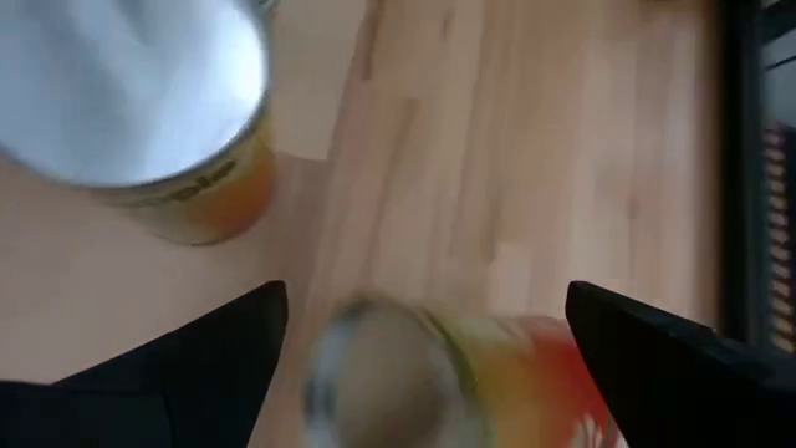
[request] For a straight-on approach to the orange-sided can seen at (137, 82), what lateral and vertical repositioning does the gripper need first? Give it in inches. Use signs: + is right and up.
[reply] -2.8, 2.1
